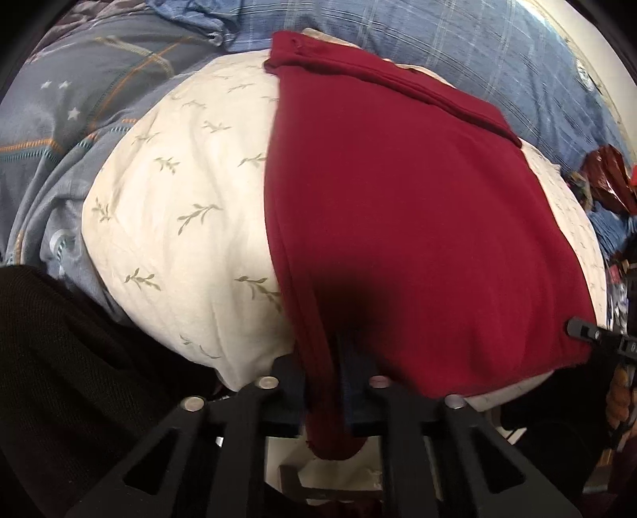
depth reading for point (210,308) (cm): 12.7
measured depth of the cream leaf-print pillow at (179,207) (cm): 13.1
dist point (233,80) to point (321,352) (cm): 27.9
distance the red garment at (397,223) to point (440,336) (cm): 7.0
